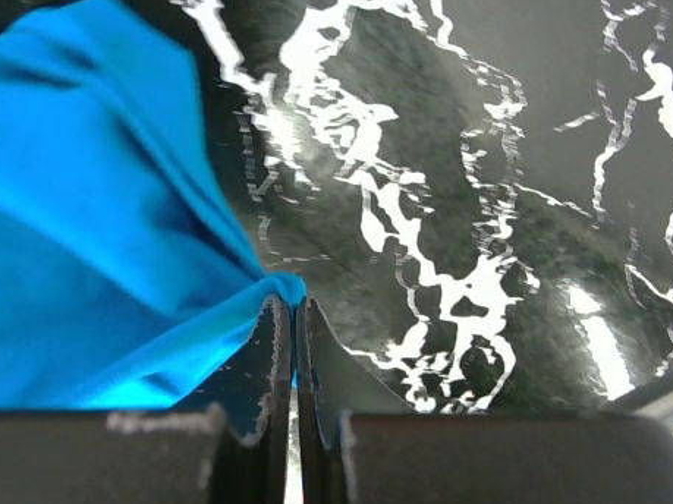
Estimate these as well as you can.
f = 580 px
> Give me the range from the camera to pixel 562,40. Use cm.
19.1 cm
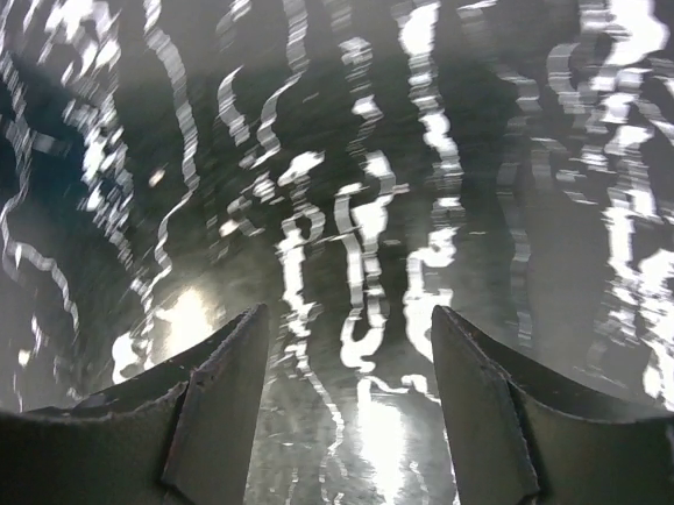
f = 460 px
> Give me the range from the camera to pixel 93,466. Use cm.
5.2 cm
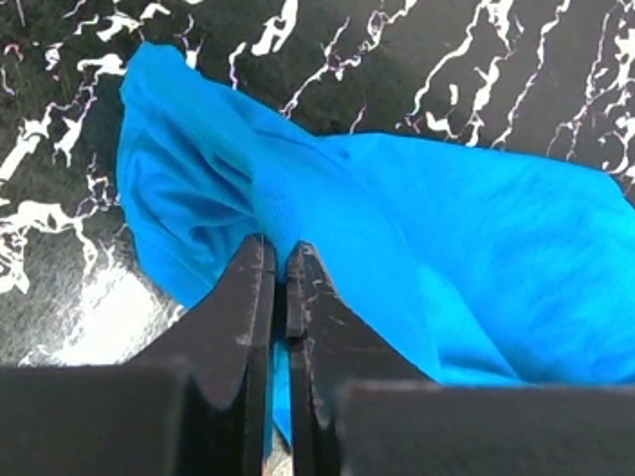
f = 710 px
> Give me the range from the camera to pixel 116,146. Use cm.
33.1 cm
